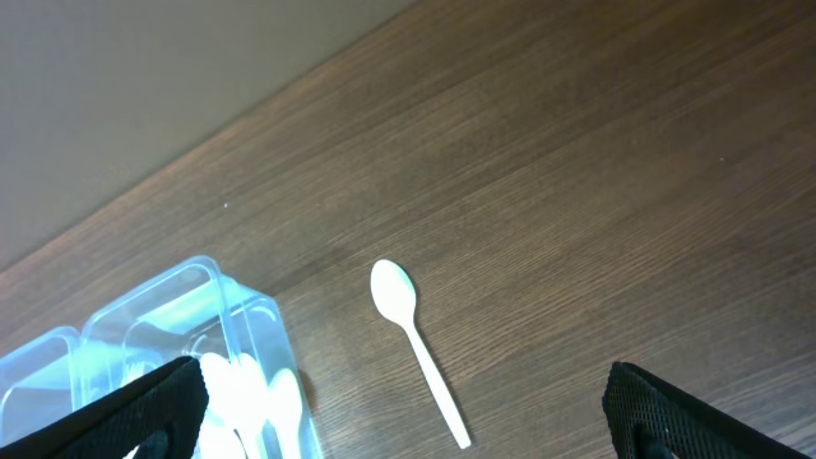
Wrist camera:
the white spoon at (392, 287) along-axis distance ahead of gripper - 24.3 centimetres
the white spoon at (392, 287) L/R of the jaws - Left
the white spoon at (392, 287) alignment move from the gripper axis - Left by 1.3 centimetres, down by 13.1 centimetres
